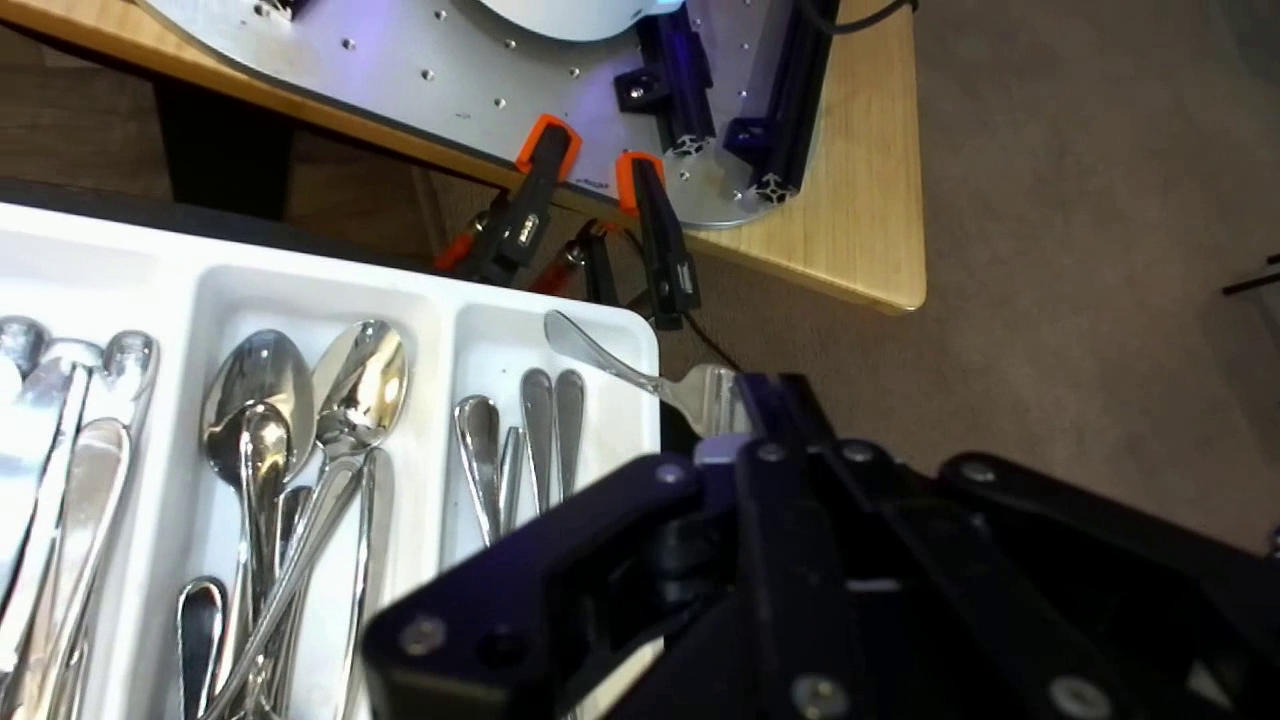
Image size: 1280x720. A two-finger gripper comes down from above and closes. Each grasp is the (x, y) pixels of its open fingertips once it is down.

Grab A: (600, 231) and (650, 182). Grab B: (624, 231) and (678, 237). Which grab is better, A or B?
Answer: B

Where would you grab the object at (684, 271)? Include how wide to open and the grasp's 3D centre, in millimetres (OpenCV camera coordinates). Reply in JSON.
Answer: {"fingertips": [[614, 251], [700, 262]], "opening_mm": 56, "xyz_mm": [8, -59, 414]}

